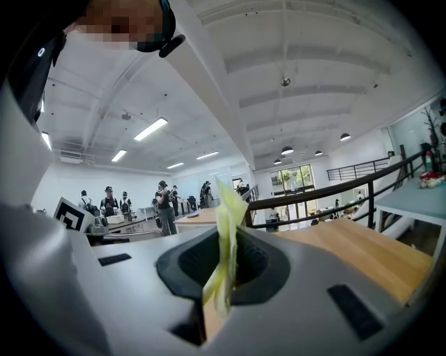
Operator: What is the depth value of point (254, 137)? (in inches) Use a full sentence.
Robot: In camera coordinates, point (254, 137) has a depth of 191.1 inches.
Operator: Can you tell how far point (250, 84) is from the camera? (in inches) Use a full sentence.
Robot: The distance between the lens and point (250, 84) is 84.9 inches.
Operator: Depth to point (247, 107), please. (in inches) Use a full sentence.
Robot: Looking through the camera, point (247, 107) is about 120.3 inches away.
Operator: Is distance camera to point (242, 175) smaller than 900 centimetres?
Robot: yes
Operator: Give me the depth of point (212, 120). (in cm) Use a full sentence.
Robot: In camera coordinates, point (212, 120) has a depth of 351.4 centimetres.
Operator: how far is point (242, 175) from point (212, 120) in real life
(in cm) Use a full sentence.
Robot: Measured point to point, point (212, 120) and point (242, 175) are 316.5 centimetres apart.
